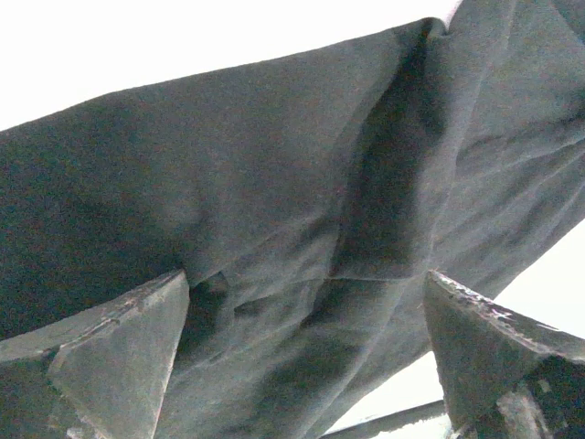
> Quick one: lateral offset from the jaws to the black cloth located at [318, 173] in mm?
Right: 9 mm.
> Determine the axial distance between the fingertips and the black cloth. Measure in mm.
43 mm.
